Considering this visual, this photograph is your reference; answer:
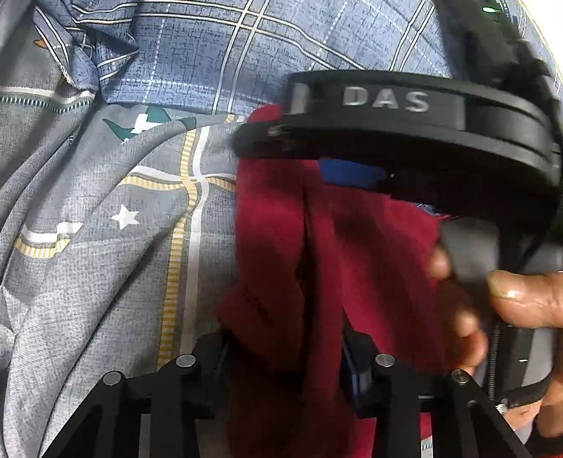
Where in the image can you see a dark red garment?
(281,252)

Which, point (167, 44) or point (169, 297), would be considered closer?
point (169, 297)

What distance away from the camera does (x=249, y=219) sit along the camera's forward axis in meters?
0.112

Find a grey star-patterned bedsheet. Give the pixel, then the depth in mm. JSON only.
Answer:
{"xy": [93, 231], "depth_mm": 108}

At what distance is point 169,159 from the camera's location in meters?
0.168

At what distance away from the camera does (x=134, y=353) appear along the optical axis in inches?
3.73

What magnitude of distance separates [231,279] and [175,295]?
0.033 m

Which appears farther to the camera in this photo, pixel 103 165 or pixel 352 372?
pixel 103 165

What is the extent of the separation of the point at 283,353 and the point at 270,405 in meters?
0.025

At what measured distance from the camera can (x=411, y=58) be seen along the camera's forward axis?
213 mm

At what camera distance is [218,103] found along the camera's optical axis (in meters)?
0.238

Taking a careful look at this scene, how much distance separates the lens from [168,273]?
12.6cm

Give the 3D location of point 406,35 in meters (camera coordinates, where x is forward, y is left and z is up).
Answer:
(0.197, -0.134, 0.213)

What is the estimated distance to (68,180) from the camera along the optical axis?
0.122 metres

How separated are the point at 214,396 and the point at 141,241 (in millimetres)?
86

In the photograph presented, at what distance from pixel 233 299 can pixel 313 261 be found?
0.037m

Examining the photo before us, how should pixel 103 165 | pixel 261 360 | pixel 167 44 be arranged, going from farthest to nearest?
pixel 167 44 > pixel 103 165 > pixel 261 360

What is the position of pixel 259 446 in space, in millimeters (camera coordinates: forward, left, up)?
(80, 9, -91)

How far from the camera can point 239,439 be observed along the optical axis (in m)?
0.082
